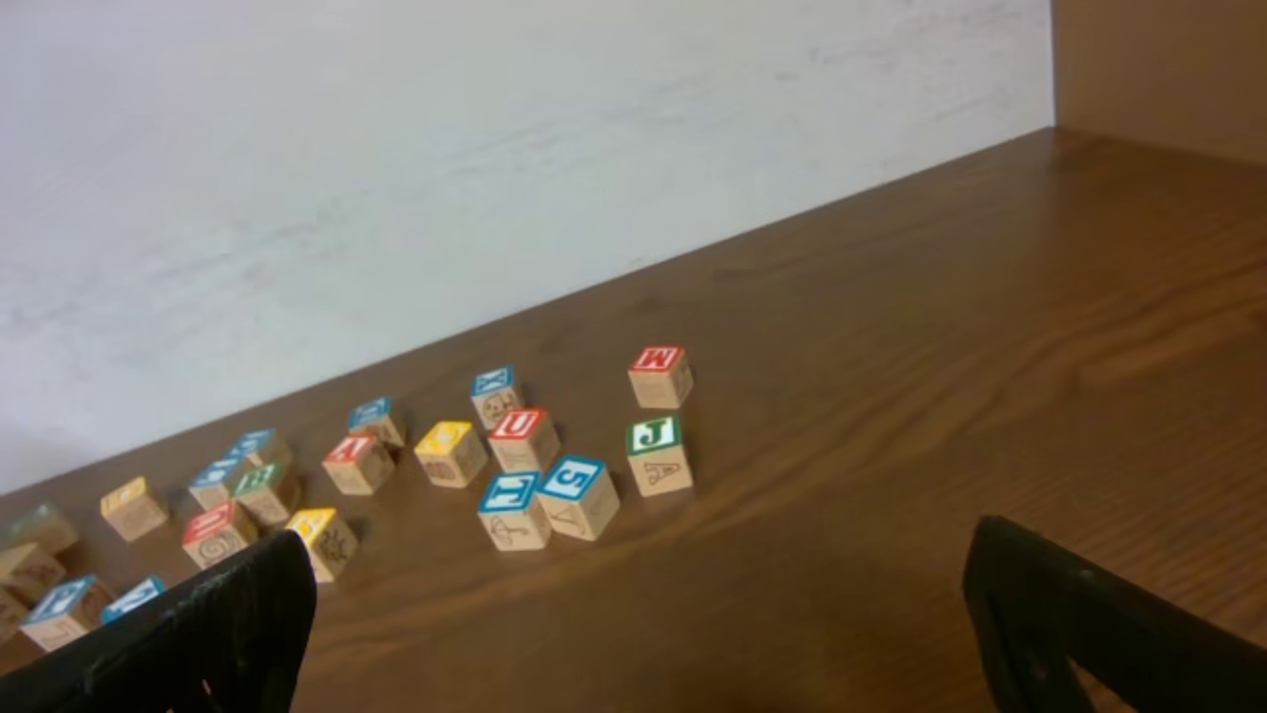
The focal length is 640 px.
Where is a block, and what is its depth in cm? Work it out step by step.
Pixel: (654, 438)
Opposite edges: (650, 420), (665, 492)
Size in pixels = sqrt((665 - 650)**2 + (492 - 420)**2) = 74 px
Actual size ~ 4.0 cm
Depth = focal length * actual size / size in pixels = 640 * 4.0 / 74 = 34.6 cm
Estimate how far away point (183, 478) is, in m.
0.535
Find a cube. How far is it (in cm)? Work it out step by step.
Pixel: (511, 513)
Opposite edges: (505, 474), (521, 549)
Size in pixels = sqrt((521 - 505)**2 + (549 - 474)**2) = 77 px
Actual size ~ 4.1 cm
Depth = focal length * actual size / size in pixels = 640 * 4.1 / 77 = 34.1 cm
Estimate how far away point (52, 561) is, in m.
0.451
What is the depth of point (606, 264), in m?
0.622
